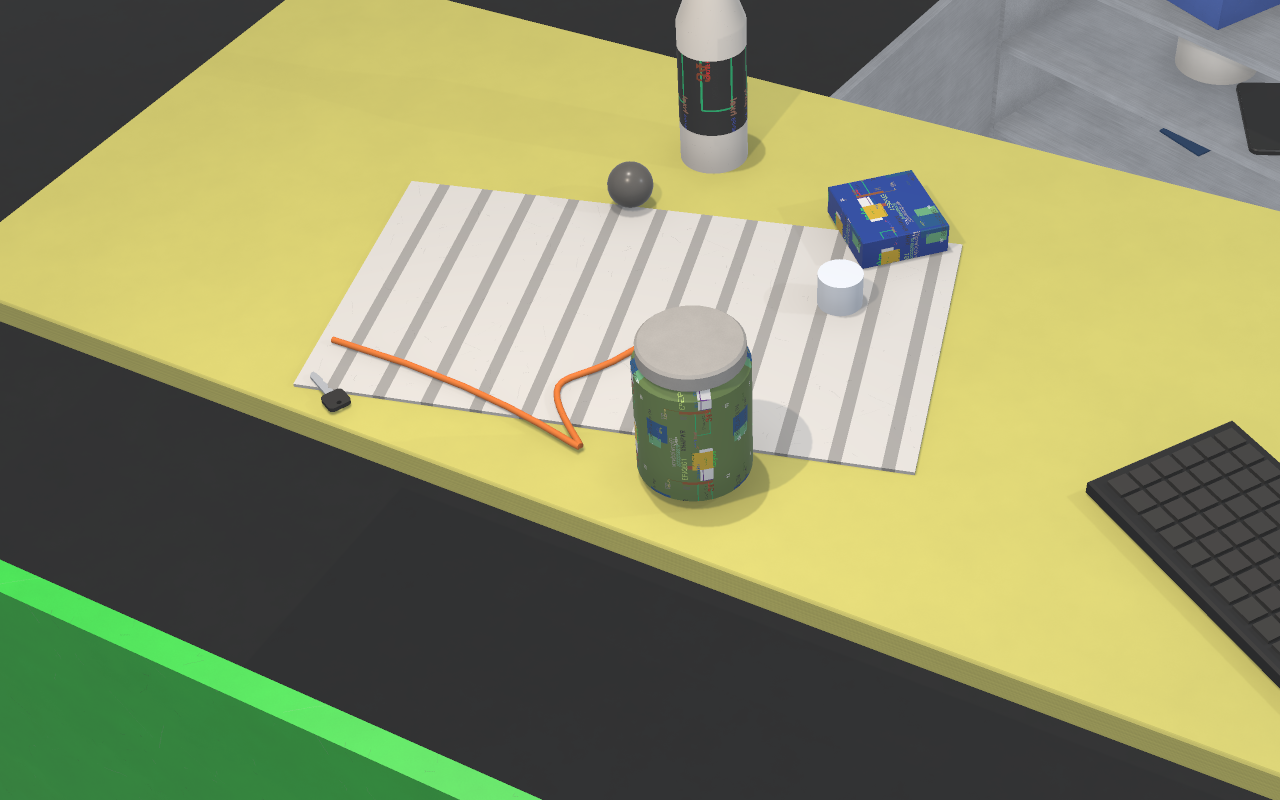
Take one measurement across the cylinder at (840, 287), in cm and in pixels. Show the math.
Actual span ≈ 4.5 cm
Opposite edges: (840, 259), (840, 315)
Span in the image = 315 - 259 = 56 px
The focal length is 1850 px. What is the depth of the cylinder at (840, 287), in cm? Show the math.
Depth = focal length · actual span / span in the image = 1850 · 4.5 / 56 = 148.7 cm
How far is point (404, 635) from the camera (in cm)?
247.7
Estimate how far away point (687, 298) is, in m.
1.500
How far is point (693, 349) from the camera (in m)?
1.266
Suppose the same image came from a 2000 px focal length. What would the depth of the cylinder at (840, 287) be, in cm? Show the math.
Depth = focal length · actual span / span in the image = 2000 · 4.5 / 56 = 160.7 cm
